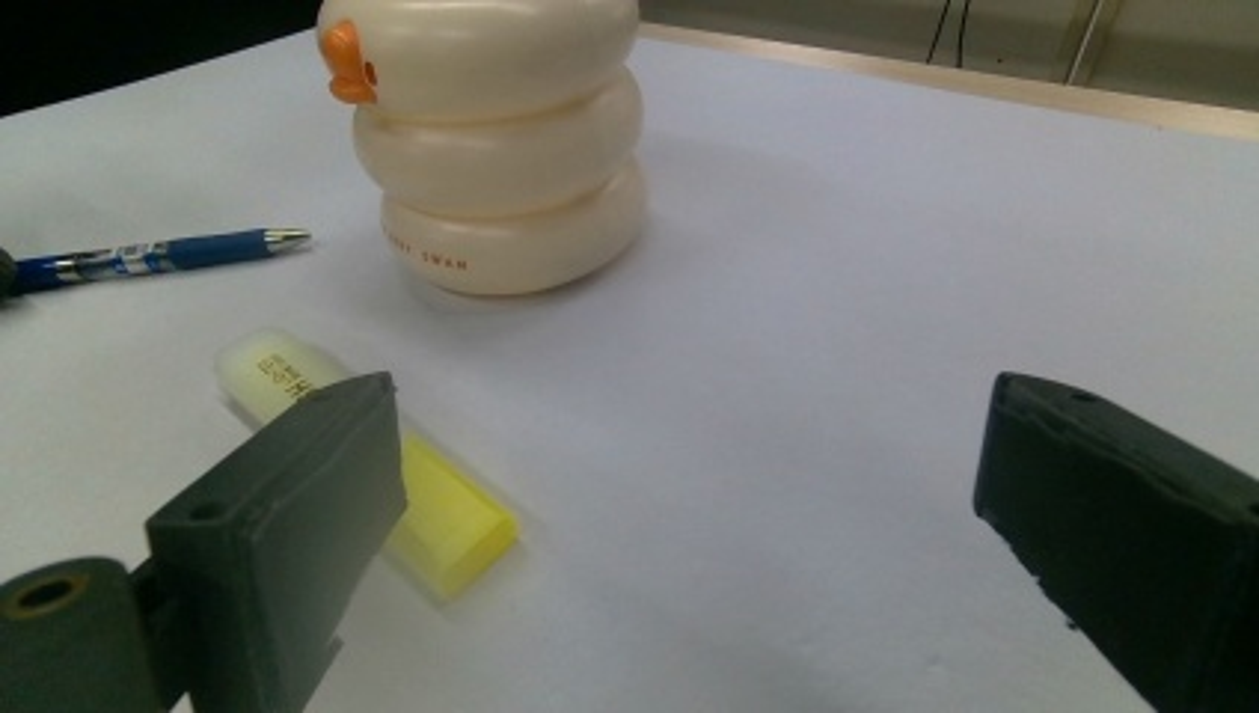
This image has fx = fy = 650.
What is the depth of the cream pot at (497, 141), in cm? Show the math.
Actual size ≈ 8.9 cm
Opposite edges: (357, 147), (633, 147)
Apparent size = 633 - 357 = 276 px
Depth = focal length · actual size / apparent size = 650 · 8.9 / 276 = 21.0 cm
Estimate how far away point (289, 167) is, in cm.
33.3
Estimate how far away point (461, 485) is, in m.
0.16
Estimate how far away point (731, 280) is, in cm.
23.5
